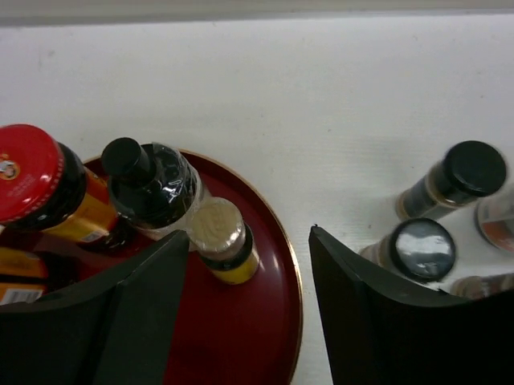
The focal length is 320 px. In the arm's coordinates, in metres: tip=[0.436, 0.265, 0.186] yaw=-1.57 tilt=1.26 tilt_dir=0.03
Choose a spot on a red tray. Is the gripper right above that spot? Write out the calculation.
Red tray: pixel (238, 334)
Where the gripper would land: (268, 279)
Offset right in the image ≈ -0.028 m
Offset up in the image ≈ -0.047 m
Image right, in the arm's axes = (cos(yaw), sin(yaw)) = (cos(-1.57), sin(-1.57)) = (0.001, -1.000)
Image up, in the arm's axes = (-sin(yaw), cos(yaw)) = (1.000, 0.001)
Move = offset right × image right + offset up × image up = -0.028 × (0.001, -1.000) + (-0.047) × (1.000, 0.001) = (-0.047, 0.028) m
Goal = tip + move = (0.436, 0.265) + (-0.047, 0.028) = (0.389, 0.293) m
Length of the move = √((-0.047)² + 0.028²) = 0.055 m
Lined up (within 0.02 m)? 0.055 ≥ 0.02, so no
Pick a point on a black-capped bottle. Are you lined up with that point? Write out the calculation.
Black-capped bottle: pixel (156, 188)
Where the gripper would land: (268, 279)
Offset right in the image ≈ -0.064 m
Offset up in the image ≈ 0.043 m
Image right, in the arm's axes = (cos(yaw), sin(yaw)) = (cos(-1.57), sin(-1.57)) = (0.001, -1.000)
Image up, in the arm's axes = (-sin(yaw), cos(yaw)) = (1.000, 0.001)
Move = offset right × image right + offset up × image up = -0.064 × (0.001, -1.000) + 0.043 × (1.000, 0.001) = (0.043, 0.064) m
Goal = tip + move = (0.436, 0.265) + (0.043, 0.064) = (0.479, 0.329) m
Length of the move = √(0.043² + 0.064²) = 0.077 m
Lined up (within 0.02 m)? 0.077 ≥ 0.02, so no
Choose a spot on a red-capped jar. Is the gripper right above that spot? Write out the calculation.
Red-capped jar: pixel (50, 196)
Where the gripper would land: (268, 279)
Offset right in the image ≈ -0.127 m
Offset up in the image ≈ 0.036 m
Image right, in the arm's axes = (cos(yaw), sin(yaw)) = (cos(-1.57), sin(-1.57)) = (0.001, -1.000)
Image up, in the arm's axes = (-sin(yaw), cos(yaw)) = (1.000, 0.001)
Move = offset right × image right + offset up × image up = -0.127 × (0.001, -1.000) + 0.036 × (1.000, 0.001) = (0.036, 0.127) m
Goal = tip + move = (0.436, 0.265) + (0.036, 0.127) = (0.472, 0.392) m
Length of the move = √(0.036² + 0.127²) = 0.132 m
Lined up (within 0.02 m)? 0.132 ≥ 0.02, so no
